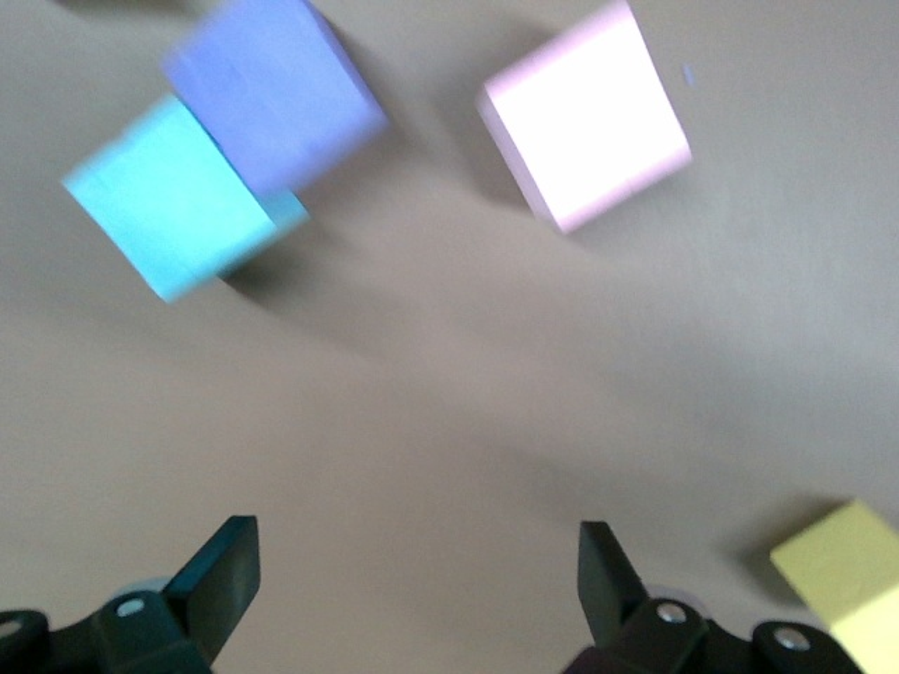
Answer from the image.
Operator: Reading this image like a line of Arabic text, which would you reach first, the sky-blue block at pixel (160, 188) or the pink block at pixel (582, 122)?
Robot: the pink block
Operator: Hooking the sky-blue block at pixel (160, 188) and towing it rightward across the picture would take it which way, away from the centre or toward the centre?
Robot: toward the centre
